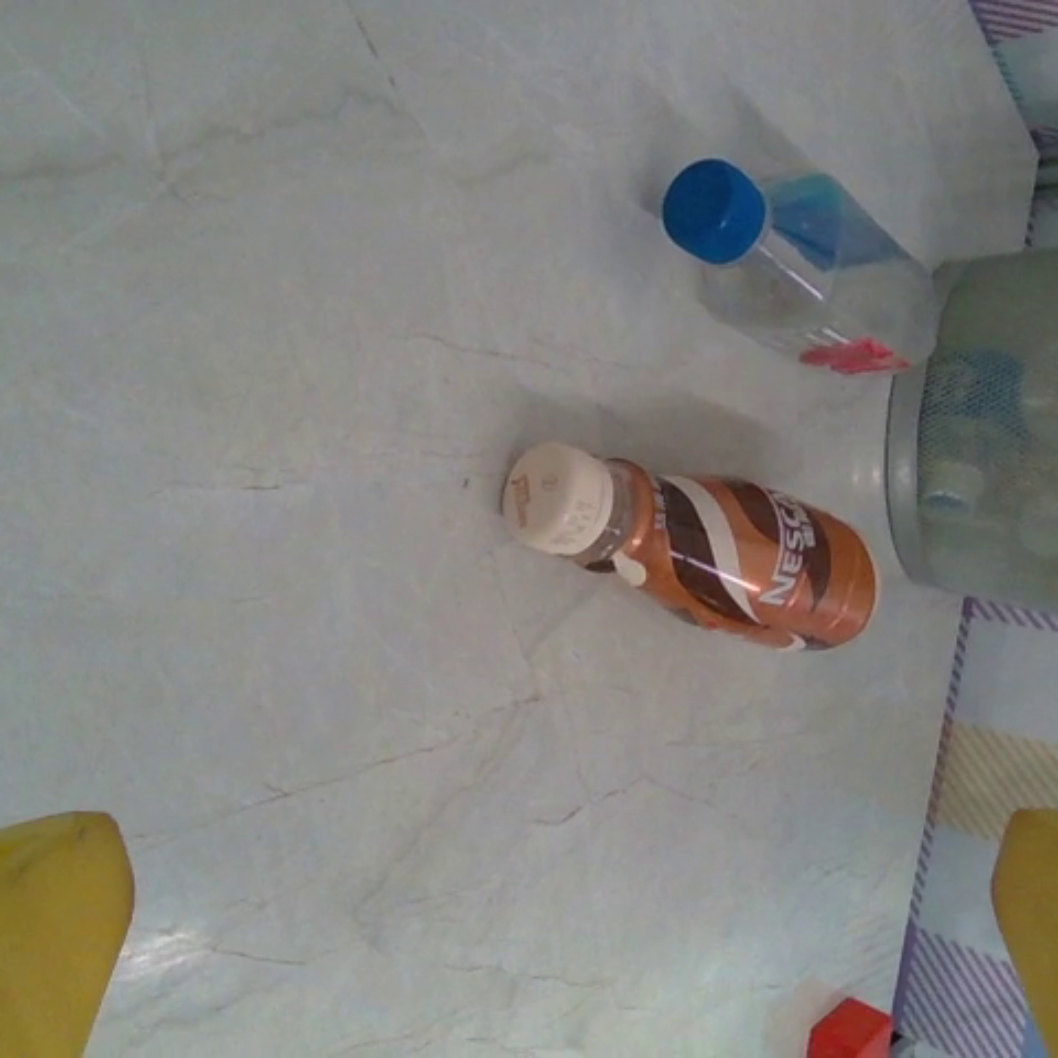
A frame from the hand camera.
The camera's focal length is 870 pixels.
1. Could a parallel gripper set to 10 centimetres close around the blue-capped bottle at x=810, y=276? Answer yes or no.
yes
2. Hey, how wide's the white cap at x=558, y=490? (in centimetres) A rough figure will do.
3 centimetres
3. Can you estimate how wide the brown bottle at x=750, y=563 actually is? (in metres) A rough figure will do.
0.05 metres
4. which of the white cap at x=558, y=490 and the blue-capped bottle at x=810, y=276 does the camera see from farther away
the blue-capped bottle
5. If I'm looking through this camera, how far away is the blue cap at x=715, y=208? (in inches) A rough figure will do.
11 inches
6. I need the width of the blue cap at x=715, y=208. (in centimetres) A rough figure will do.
3 centimetres
